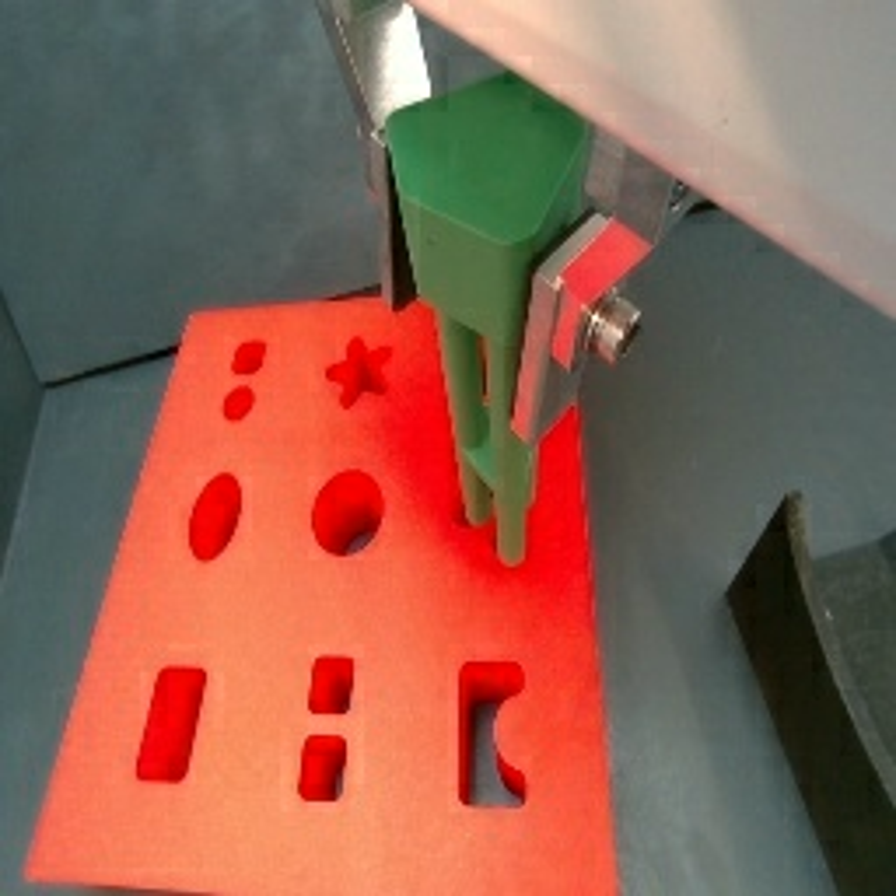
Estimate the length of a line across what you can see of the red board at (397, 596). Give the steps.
Real span ~ 22.7 cm
Endpoints: (106, 596), (589, 596)
Span in pixels = 589 - 106 = 483 px
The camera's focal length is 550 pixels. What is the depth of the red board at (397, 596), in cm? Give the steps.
Distance = focal length * real span / span in pixels = 550 * 22.7 / 483 = 25.8 cm
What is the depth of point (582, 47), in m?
0.078
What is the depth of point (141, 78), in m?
0.358
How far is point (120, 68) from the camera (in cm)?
35.6
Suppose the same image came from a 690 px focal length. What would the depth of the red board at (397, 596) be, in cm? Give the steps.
Distance = focal length * real span / span in pixels = 690 * 22.7 / 483 = 32.4 cm
